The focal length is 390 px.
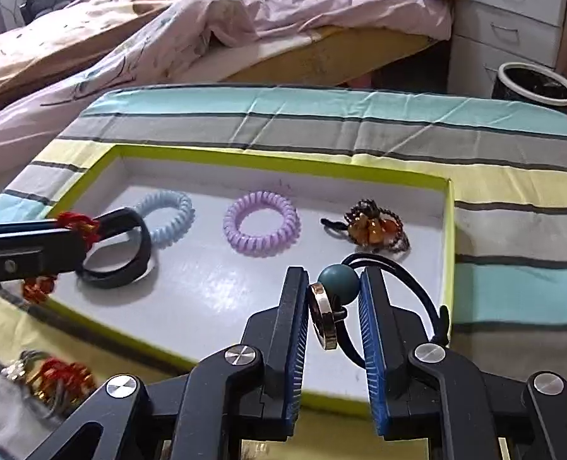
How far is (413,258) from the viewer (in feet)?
0.76

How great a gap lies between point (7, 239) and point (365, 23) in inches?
40.24

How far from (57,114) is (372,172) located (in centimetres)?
63.3

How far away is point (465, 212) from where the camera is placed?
0.833ft

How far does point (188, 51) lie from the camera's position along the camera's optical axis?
2.487 feet

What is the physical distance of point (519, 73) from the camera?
91.4 centimetres

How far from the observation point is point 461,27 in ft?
3.46

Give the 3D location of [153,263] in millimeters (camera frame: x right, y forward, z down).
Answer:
(-90, 258, 24)

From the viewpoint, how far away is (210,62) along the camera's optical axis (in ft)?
2.64

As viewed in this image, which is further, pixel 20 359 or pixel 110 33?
pixel 110 33

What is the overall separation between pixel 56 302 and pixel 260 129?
23.9 cm

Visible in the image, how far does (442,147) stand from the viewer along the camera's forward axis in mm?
306

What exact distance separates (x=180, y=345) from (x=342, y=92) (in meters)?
0.29

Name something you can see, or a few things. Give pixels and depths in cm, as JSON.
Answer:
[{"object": "nightstand", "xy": [516, 18], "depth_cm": 87.6}, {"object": "bed", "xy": [207, 24], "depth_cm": 75.2}]

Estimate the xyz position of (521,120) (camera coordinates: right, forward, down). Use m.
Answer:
(0.230, 0.315, -0.103)

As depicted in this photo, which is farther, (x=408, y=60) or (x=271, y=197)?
(x=408, y=60)

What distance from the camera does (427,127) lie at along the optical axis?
1.070ft

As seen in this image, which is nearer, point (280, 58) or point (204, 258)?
point (204, 258)
